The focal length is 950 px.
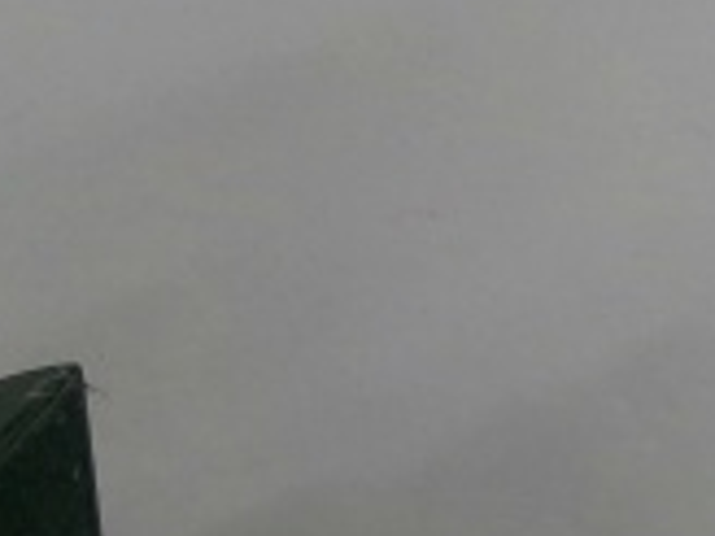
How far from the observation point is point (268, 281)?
145 millimetres

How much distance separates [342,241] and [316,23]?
0.044 meters

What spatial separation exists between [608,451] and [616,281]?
0.027 meters

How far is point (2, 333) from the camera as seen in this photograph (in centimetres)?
14.2

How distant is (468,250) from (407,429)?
30 mm

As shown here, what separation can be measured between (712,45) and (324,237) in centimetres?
7.6

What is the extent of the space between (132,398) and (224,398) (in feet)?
0.043

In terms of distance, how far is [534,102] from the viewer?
159 mm

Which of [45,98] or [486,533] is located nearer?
[486,533]

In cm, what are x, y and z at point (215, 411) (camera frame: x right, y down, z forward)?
(-2.0, 2.1, 13.5)

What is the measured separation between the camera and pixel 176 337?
14.1cm

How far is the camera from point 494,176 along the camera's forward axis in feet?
0.500

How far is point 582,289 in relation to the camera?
142mm

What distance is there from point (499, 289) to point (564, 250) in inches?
0.49

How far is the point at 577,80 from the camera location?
0.161m

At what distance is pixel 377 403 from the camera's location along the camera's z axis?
0.135 metres

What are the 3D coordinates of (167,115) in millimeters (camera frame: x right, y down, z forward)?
(-31, -25, 160)

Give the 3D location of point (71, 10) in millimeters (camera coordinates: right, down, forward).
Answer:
(-49, -44, 172)

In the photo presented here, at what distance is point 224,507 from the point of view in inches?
5.05
